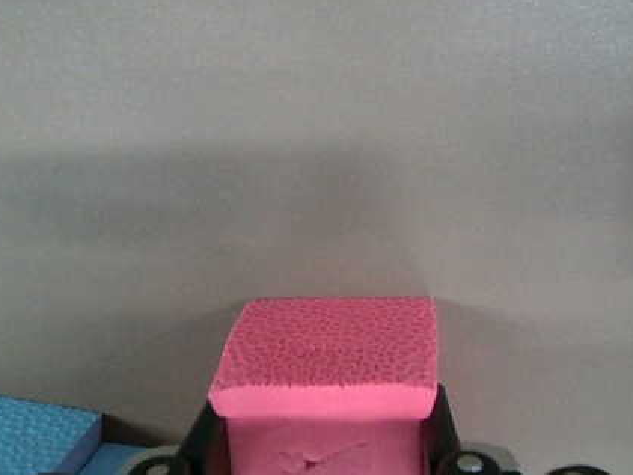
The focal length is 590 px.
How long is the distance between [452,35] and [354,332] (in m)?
0.090

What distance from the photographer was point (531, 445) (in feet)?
0.650

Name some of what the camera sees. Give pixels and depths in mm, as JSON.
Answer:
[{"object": "red block", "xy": [321, 409], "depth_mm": 139}]

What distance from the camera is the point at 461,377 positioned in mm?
195

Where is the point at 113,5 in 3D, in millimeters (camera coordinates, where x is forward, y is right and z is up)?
(176, -61, 70)

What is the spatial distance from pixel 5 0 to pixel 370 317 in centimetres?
14.7

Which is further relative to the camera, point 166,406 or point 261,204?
point 166,406

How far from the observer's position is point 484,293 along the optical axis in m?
0.185

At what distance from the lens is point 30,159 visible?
0.194m

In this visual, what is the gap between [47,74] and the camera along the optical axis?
0.185 meters

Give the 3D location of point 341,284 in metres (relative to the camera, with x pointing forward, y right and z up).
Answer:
(0.191, 0.008, -0.015)

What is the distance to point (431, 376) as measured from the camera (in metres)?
0.142

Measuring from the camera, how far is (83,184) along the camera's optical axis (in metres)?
0.194

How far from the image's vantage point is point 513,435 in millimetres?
198

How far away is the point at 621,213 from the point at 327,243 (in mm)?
92

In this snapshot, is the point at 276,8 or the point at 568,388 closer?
the point at 276,8

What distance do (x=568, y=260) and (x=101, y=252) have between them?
15.2 cm

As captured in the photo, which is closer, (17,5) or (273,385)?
(273,385)
